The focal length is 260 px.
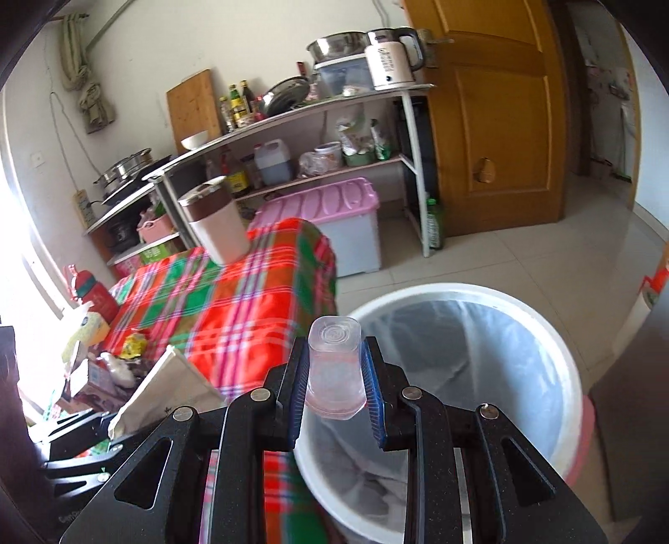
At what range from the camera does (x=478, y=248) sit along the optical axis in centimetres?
104.3

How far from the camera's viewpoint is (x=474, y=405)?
258 mm

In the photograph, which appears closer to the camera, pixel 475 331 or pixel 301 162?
pixel 475 331

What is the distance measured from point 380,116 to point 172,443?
1.35m

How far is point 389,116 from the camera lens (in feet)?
3.46

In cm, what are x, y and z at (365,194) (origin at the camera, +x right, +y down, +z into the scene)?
(12.9, -34.2, 96.8)

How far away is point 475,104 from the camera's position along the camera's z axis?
2.444 ft

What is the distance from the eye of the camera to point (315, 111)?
0.81 metres

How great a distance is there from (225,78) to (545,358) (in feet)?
5.07

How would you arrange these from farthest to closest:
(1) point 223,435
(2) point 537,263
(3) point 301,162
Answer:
(3) point 301,162
(2) point 537,263
(1) point 223,435

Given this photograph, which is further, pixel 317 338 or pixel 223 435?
pixel 317 338

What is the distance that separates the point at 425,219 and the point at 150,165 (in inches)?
50.75

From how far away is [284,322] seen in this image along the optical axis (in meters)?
0.28

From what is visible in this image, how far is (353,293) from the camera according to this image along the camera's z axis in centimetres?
103.3

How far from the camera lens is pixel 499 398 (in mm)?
222

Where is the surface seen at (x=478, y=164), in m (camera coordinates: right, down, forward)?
(0.641, -0.512, 0.910)

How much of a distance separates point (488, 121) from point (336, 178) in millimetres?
771

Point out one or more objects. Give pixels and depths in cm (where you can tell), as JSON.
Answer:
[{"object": "trash bin", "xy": [573, 377]}, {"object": "tablecloth", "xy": [218, 301], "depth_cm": 33.4}, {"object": "jug", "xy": [215, 222], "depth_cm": 36.0}, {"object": "clear plastic cup", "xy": [335, 364]}, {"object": "paper cup", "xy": [167, 389], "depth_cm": 12.1}]
